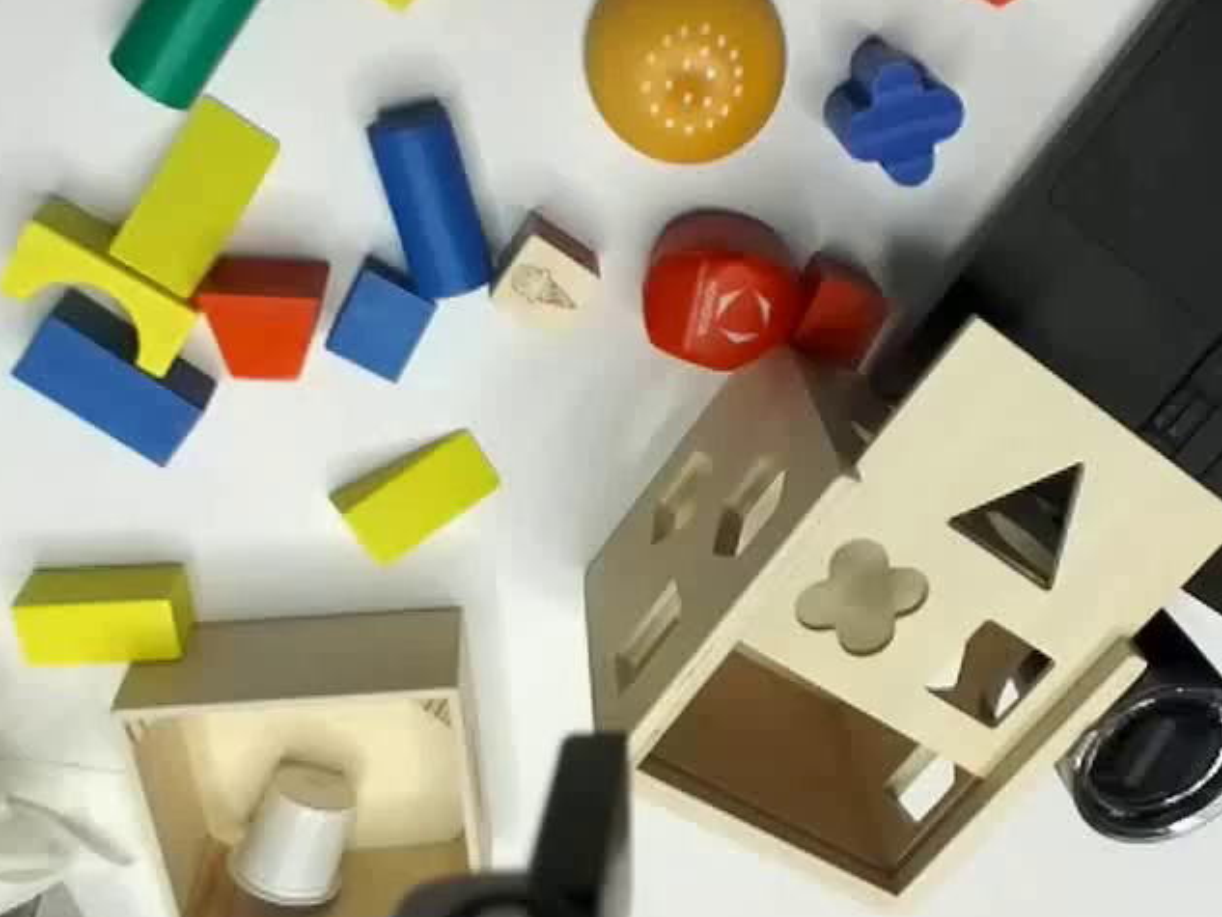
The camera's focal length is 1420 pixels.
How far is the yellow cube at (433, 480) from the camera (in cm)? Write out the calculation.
True size ~ 5.9 cm
Edges: (353, 534), (479, 450)
Size in pixels = sqrt((479 - 353)**2 + (534 - 450)**2) = 151 px
Distance from the camera = focal length * true size / size in pixels = 1420 * 5.9 / 151 = 55.5 cm
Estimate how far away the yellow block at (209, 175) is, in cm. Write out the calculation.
True size ~ 6.4 cm
Edges: (148, 277), (243, 120)
Size in pixels = sqrt((243 - 148)**2 + (277 - 120)**2) = 184 px
Distance from the camera = focal length * true size / size in pixels = 1420 * 6.4 / 184 = 49.4 cm
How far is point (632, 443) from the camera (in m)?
0.58
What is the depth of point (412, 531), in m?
0.57
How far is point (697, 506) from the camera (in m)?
0.53
